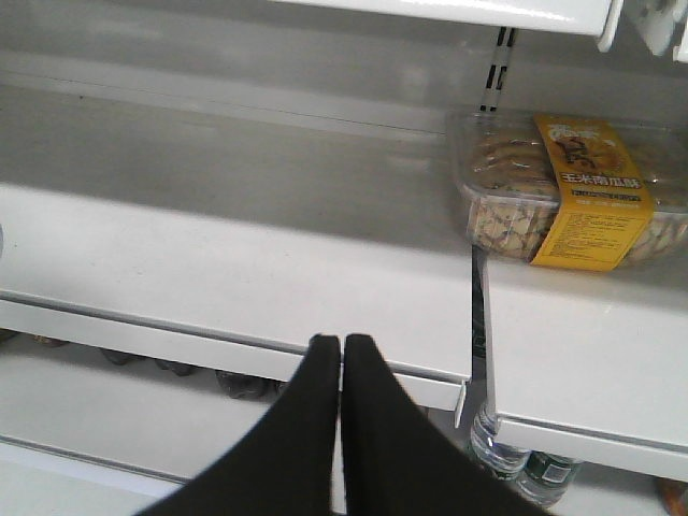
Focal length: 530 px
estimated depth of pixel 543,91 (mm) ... 616
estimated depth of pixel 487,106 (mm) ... 641
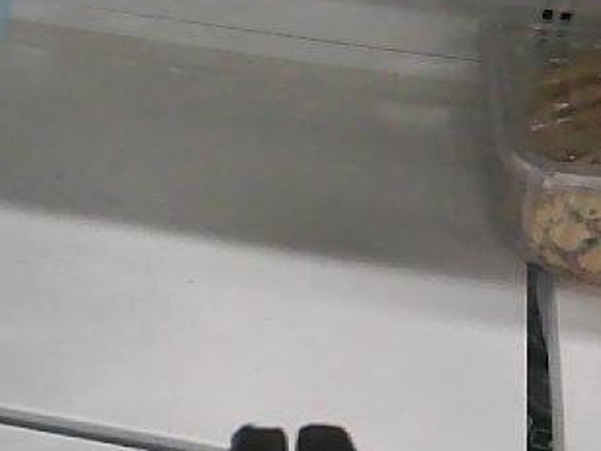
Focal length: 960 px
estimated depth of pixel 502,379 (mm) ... 462
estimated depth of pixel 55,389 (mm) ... 446
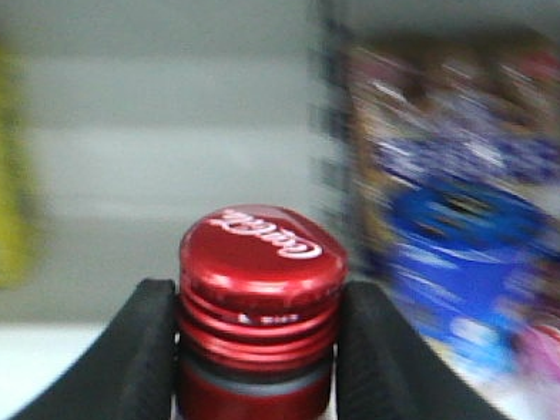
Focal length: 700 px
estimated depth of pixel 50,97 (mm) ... 623
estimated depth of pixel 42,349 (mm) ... 491
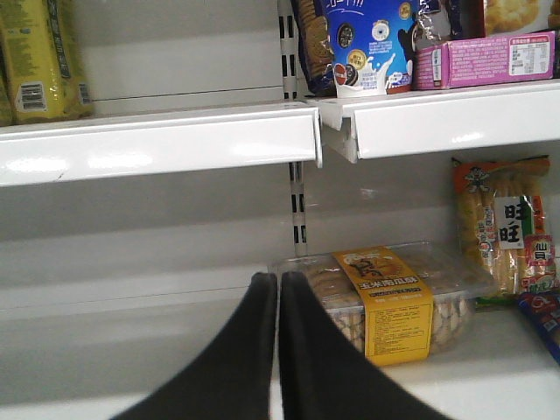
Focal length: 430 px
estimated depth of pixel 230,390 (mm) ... 65
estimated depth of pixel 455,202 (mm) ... 667
